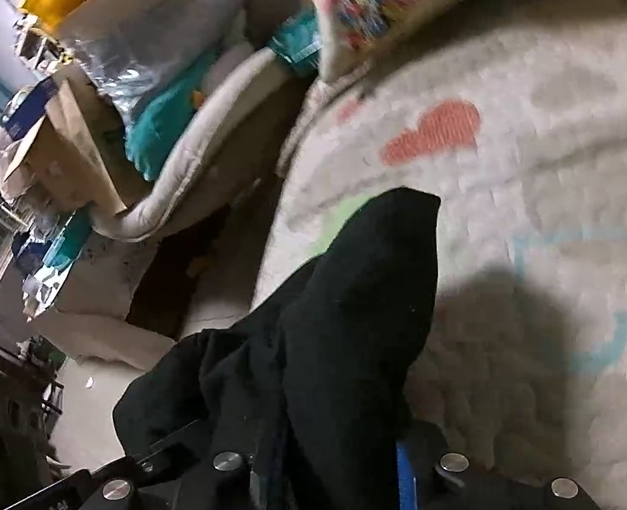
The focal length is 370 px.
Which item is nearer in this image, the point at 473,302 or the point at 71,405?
the point at 473,302

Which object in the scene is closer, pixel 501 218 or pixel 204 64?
pixel 501 218

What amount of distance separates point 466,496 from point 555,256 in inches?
6.46

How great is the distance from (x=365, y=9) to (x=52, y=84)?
77.5 centimetres

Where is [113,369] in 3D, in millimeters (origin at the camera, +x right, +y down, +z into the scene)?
(-922, 495, 1461)

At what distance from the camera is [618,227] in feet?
0.509

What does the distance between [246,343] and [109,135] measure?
30.20 inches

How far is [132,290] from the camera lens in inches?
43.62

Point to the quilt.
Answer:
(612,422)

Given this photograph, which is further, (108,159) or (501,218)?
(108,159)

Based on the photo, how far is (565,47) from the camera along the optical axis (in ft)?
0.778

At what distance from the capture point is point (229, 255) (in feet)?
4.040

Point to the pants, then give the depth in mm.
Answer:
[340, 337], 121 mm

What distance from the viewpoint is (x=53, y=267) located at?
105.8 centimetres

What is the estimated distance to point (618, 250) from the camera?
15.0 cm

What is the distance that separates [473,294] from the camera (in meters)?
0.200

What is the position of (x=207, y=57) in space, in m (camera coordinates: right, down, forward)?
(-0.206, -0.384, 0.628)

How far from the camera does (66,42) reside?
0.588 metres

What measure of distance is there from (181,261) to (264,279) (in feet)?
3.103
